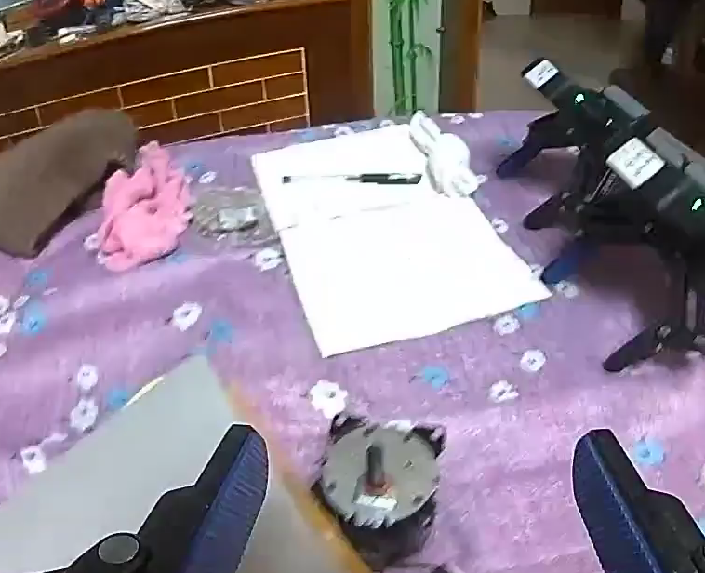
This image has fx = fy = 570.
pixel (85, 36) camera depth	40.0 inches.
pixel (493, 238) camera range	18.8 inches.
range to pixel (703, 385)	12.8 inches.
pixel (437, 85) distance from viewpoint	54.8 inches.
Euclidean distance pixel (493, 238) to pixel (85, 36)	39.0 inches.
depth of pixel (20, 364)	15.2 inches.
